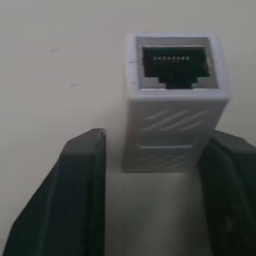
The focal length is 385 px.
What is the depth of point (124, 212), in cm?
9.3
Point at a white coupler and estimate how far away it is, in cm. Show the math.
Position in the image: (174, 103)
Edges: (128, 101), (226, 105)
Apparent size = √((226 - 128)² + (105 - 101)²) = 98 px
True size ≈ 2.0 cm
Depth = focal length · true size / apparent size = 385 · 2.0 / 98 = 7.9 cm
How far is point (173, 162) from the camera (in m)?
0.099
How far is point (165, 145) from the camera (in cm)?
9.3
